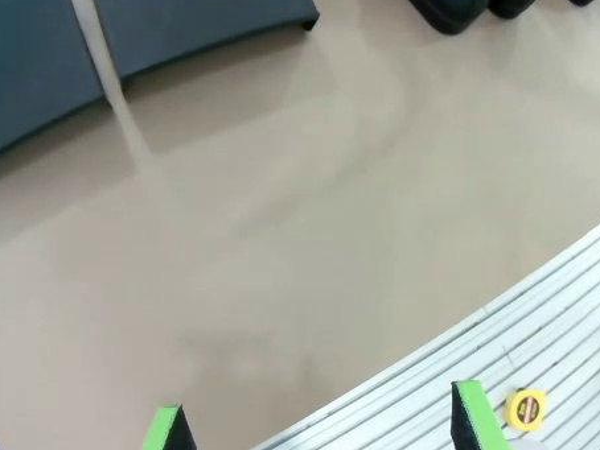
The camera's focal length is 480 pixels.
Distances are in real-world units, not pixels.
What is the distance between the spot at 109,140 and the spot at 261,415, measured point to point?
32.1cm

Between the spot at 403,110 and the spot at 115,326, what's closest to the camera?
the spot at 115,326

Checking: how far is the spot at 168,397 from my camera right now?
42.7cm

